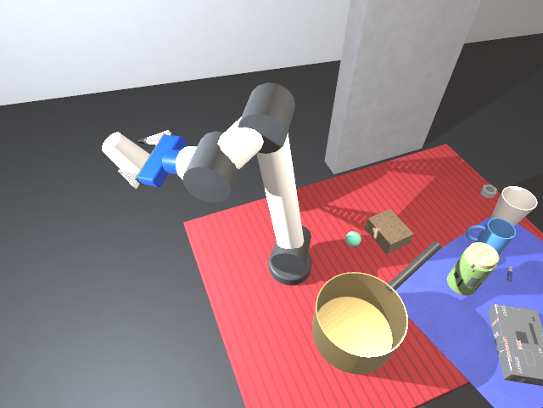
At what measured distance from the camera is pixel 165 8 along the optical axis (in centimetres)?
259.3

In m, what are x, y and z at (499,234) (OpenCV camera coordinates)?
(0.629, 0.083, 1.123)

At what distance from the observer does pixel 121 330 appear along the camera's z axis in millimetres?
1710

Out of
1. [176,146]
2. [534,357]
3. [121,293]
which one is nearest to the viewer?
[176,146]

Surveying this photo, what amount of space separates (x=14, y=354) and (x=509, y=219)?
1923 millimetres

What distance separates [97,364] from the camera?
5.290 ft

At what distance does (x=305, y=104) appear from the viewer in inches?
111.25

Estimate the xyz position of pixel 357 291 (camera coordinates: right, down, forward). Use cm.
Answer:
(21.4, 21.8, 100.0)

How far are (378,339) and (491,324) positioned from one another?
0.928ft

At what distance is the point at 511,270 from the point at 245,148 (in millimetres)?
832

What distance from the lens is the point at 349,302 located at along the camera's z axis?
1015mm

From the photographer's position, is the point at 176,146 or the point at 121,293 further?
the point at 121,293

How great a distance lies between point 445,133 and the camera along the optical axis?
2640 millimetres

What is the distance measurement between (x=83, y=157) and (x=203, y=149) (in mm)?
2056

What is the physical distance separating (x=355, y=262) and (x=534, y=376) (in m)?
0.451

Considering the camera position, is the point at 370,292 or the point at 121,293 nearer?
the point at 370,292

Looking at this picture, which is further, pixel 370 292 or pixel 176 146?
pixel 370 292

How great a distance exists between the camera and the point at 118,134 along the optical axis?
2.775 feet

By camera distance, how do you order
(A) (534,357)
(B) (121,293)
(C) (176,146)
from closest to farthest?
(C) (176,146) → (A) (534,357) → (B) (121,293)

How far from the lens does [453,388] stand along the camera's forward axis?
35.07 inches

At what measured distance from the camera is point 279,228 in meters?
0.908

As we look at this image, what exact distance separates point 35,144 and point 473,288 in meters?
2.613

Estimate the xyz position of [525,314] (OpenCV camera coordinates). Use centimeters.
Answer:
(60.4, 26.2, 97.0)
